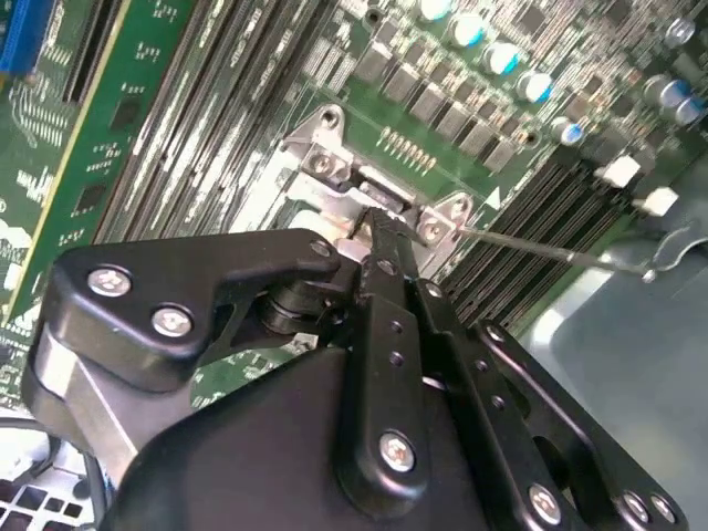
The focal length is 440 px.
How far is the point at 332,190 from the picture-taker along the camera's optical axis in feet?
0.49

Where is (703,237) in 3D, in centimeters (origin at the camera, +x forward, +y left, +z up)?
(14.3, -11.6, 0.9)

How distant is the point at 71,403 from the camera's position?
6.9 centimetres

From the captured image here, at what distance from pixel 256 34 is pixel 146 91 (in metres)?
0.04

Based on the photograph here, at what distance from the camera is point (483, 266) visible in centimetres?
17.3

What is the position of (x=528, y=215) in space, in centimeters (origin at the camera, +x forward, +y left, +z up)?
(16.3, -6.6, 1.8)

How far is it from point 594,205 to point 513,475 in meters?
0.13

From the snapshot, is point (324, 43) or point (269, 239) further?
point (324, 43)

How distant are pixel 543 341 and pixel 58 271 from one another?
0.574 feet

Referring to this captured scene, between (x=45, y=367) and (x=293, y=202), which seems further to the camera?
(x=293, y=202)

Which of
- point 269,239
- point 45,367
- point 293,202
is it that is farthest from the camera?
point 293,202

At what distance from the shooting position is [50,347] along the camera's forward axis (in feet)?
0.22

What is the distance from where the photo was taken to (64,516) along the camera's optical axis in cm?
23.6

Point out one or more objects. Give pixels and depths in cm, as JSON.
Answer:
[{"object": "lever rod", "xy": [554, 249], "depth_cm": 17.0}]

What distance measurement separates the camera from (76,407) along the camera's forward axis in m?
0.07

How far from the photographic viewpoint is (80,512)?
0.786 ft

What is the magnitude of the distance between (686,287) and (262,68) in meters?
0.15

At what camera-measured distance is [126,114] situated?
0.12 m
